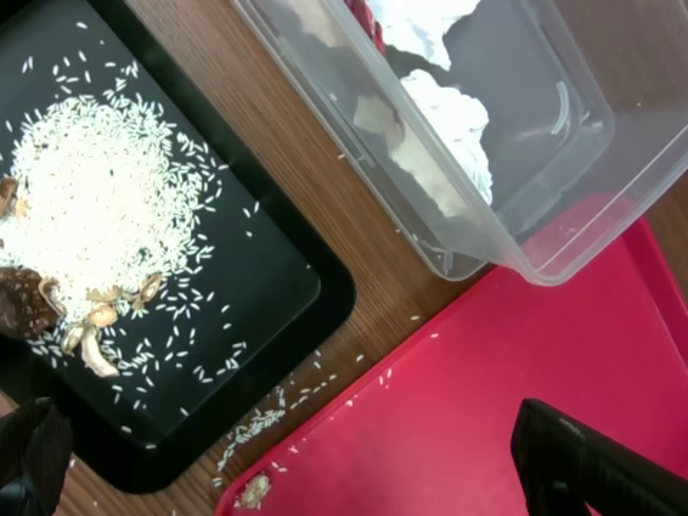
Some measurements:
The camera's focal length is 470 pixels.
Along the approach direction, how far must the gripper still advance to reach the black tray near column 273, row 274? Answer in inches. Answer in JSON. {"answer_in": 8.2}
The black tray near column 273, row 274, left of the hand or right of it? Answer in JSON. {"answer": "left"}
